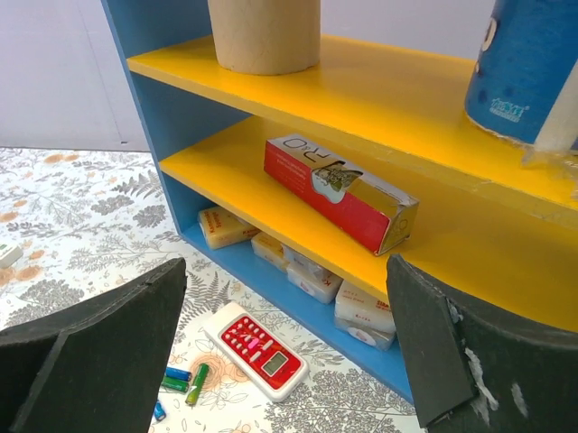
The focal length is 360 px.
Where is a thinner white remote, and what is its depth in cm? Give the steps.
Pixel: (275, 369)
Edges: (239, 365), (272, 333)
Span in pixels = √((272 − 239)² + (365 − 333)²) = 46 px
Physical span ≈ 5.1 cm
Depth = focal length × physical span ÷ span in pixels = 360 × 5.1 ÷ 46 = 39.9 cm
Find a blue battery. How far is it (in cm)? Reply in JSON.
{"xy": [175, 373], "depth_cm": 38.8}
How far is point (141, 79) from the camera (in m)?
0.41
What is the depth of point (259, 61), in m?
0.32
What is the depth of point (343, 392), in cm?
37.5
